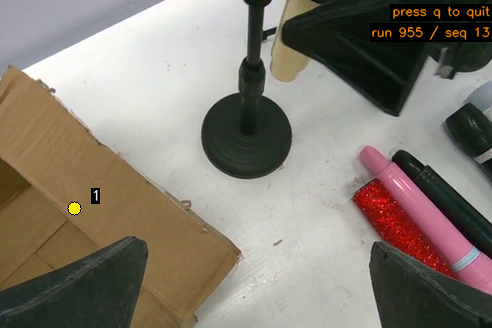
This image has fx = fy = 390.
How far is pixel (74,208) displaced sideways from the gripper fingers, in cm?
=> 14.7 left
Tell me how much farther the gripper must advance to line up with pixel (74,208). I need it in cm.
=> 10.1
